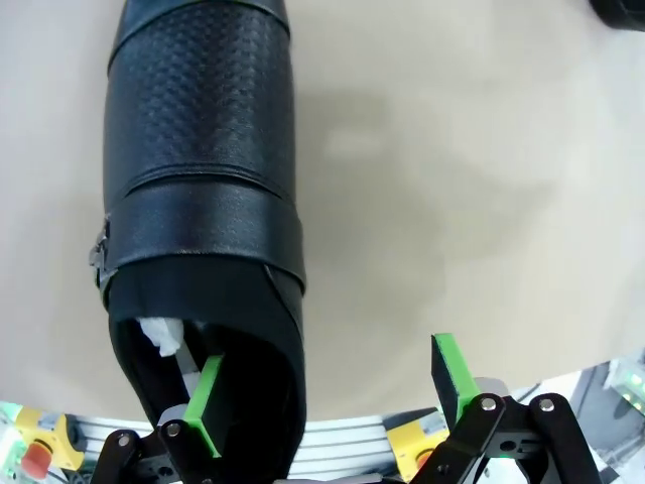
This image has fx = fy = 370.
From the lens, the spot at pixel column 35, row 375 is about 192 millimeters away.
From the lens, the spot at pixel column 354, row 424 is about 422 millimeters away.
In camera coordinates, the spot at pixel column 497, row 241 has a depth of 217 millimeters.
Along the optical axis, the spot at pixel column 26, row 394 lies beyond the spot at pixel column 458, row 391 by 99 millimeters.
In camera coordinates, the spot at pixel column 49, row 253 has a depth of 170 millimeters.
